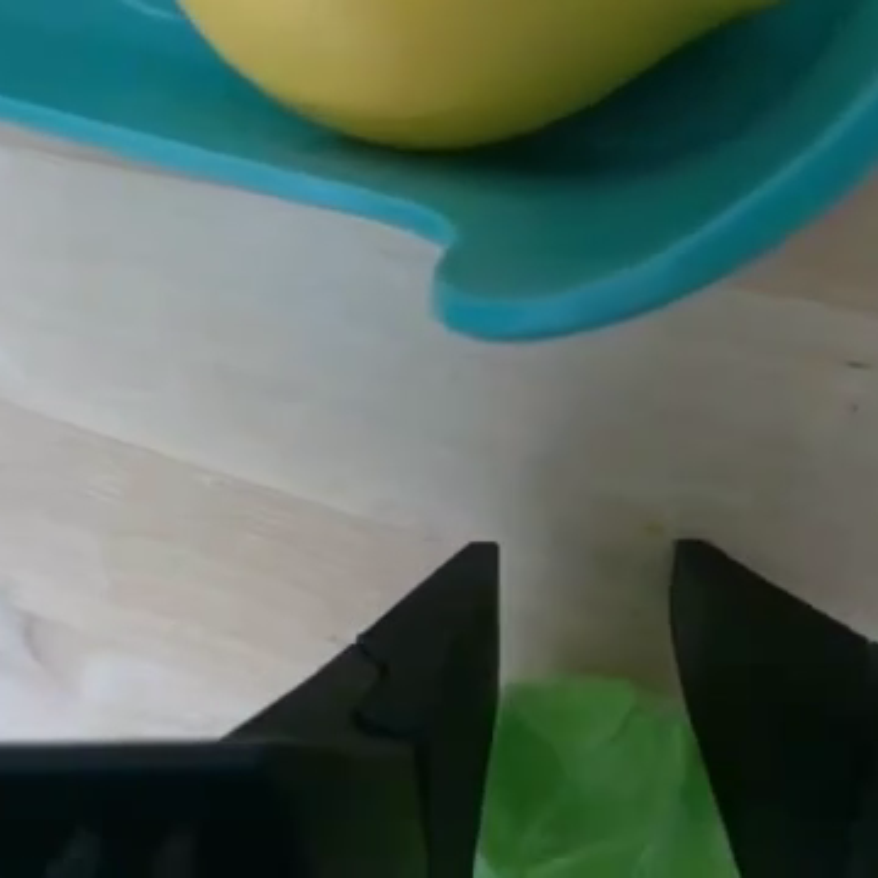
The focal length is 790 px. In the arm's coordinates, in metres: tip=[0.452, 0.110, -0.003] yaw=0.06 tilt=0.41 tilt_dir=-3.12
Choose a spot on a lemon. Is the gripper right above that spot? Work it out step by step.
Lemon: at (428, 74)
Where the gripper would land: (593, 582)
Gap right in the picture ~ -0.001 m
Gap up in the picture ~ 0.061 m
Picture right, in the arm's axes = (cos(yaw), sin(yaw)) = (cos(0.06), sin(0.06)) = (0.998, 0.060)
Picture up, in the arm's axes = (-sin(yaw), cos(yaw)) = (-0.060, 0.998)
Move = gap right * picture right + gap up * picture up = -0.001 * (0.998, 0.060) + 0.061 * (-0.060, 0.998) = (-0.005, 0.061) m
Goal = tip + move = (0.452, 0.110) + (-0.005, 0.061) = (0.447, 0.171) m
Distance to move = sqrt((-0.005)**2 + 0.061**2) = 0.061 m
Lined up (within 0.02 m)? 0.061 >= 0.02, so no
